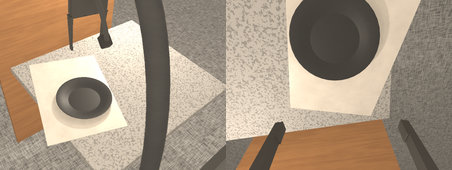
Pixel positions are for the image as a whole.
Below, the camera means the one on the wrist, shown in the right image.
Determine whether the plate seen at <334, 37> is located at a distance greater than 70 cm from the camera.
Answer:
no
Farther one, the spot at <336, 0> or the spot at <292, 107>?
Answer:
Looks like the spot at <292, 107>.
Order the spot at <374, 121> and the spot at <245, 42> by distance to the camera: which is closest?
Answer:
The spot at <245, 42> is closer.
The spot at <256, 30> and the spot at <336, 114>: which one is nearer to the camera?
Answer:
The spot at <256, 30> is closest.
